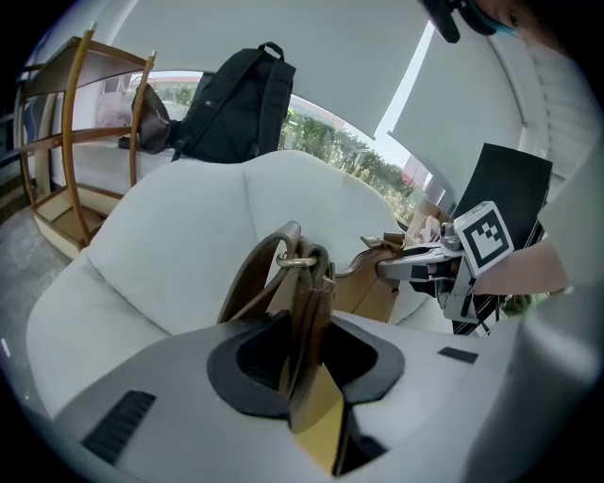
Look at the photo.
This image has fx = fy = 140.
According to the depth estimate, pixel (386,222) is three hundred seventy-one millimetres from the camera.
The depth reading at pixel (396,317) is three hundred sixty-six millimetres.
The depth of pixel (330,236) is three hundred seven millimetres.
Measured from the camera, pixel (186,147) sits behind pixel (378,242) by one hundred eleven millimetres.
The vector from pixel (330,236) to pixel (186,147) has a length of five hundred twelve millimetres.
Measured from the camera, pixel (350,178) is three hundred forty-four millimetres away.
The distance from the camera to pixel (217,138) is three hundred forty-three millimetres.
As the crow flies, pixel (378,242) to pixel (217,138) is five hundred seventeen millimetres.
